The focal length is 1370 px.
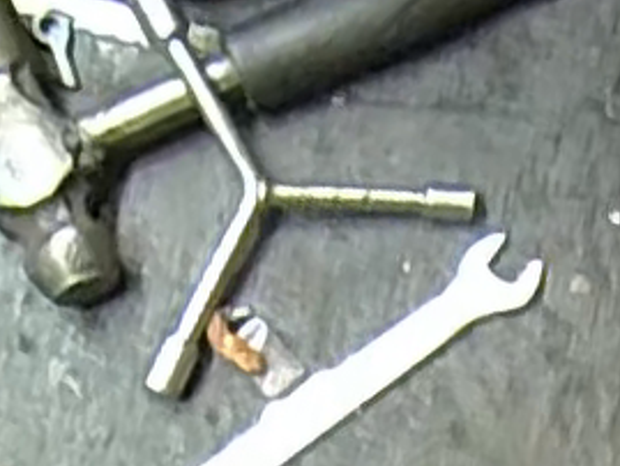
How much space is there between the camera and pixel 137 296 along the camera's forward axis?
448 millimetres

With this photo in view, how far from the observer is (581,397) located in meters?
0.429

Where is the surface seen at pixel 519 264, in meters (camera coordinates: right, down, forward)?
(0.068, 0.010, 0.442)

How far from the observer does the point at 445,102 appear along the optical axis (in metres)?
0.462

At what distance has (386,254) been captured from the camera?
44.7 centimetres

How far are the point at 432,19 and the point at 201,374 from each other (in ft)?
0.447

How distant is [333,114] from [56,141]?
93mm

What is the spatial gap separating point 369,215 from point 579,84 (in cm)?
8.3

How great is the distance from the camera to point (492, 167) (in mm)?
457

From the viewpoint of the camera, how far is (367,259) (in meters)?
0.447

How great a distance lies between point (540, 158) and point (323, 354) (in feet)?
0.317

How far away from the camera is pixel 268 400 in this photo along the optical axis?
1.423 feet

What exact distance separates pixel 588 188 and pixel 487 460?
3.73 inches

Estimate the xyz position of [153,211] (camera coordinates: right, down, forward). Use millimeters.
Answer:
(-52, -7, 457)

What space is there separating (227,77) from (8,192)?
0.078 metres

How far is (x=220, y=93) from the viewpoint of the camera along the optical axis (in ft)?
1.461

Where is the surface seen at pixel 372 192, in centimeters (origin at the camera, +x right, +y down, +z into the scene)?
(2.0, -1.3, 43.6)

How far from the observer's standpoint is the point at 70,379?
17.39 inches
